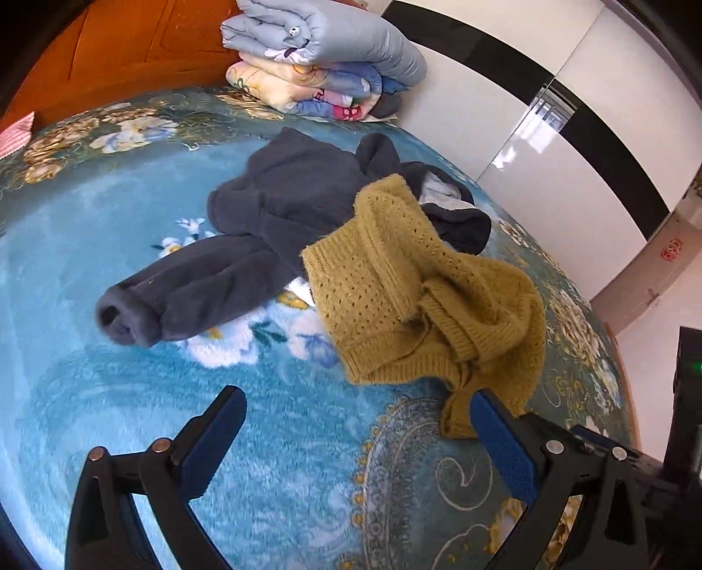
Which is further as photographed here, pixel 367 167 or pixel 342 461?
pixel 367 167

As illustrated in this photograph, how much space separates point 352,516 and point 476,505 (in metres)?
0.130

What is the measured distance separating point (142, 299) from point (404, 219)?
25.3cm

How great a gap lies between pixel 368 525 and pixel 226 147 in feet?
1.859

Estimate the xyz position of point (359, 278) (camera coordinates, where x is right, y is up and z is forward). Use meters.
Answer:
(0.005, 0.029, 0.255)

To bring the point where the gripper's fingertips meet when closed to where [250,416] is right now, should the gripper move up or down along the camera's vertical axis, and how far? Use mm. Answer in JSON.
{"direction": "down", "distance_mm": 43}

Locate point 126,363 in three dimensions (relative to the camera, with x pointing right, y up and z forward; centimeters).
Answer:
(-17.4, -4.2, 14.7)

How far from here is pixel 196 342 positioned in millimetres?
188

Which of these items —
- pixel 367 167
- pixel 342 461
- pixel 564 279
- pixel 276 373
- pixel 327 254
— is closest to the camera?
pixel 342 461

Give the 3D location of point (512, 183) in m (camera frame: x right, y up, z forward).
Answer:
(0.865, 0.693, 1.183)

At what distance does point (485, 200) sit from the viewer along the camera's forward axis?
94.1cm

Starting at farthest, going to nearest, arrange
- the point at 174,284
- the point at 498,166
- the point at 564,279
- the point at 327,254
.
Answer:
the point at 498,166
the point at 564,279
the point at 327,254
the point at 174,284

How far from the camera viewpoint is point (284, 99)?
596mm

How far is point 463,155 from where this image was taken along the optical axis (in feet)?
4.057

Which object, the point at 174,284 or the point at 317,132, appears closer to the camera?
the point at 174,284

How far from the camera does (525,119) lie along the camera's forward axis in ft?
3.104

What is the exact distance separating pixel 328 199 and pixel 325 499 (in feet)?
0.943

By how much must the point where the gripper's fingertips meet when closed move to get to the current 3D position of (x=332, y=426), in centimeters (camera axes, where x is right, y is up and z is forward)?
(-1.7, -5.7, 6.4)

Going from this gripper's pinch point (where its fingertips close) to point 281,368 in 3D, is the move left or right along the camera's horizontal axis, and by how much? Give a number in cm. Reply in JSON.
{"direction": "left", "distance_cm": 5.9}

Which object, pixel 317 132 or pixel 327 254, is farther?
pixel 317 132

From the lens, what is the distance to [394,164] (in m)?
0.407

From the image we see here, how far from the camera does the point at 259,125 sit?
50.9cm

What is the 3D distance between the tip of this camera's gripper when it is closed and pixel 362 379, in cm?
9.9

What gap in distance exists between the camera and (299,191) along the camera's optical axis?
0.296 metres

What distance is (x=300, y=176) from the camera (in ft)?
1.041

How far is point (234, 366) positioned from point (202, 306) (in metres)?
0.055

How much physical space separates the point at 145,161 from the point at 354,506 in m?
0.516
